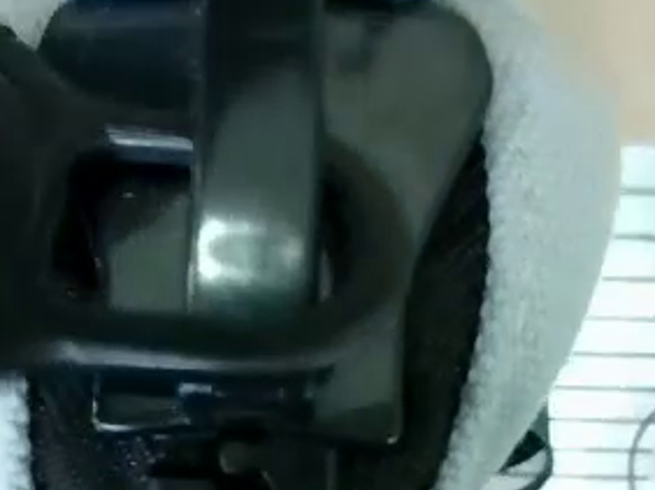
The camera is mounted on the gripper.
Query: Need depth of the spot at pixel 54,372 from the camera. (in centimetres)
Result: 6.2 centimetres
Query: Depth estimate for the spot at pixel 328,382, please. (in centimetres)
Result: 6.6 centimetres
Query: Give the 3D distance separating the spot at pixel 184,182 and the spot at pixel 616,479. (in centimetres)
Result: 57.4 centimetres
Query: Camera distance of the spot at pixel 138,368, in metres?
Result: 0.061 metres
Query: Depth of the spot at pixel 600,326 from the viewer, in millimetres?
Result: 499 millimetres
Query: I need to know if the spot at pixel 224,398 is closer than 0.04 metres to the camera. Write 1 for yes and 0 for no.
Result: 0
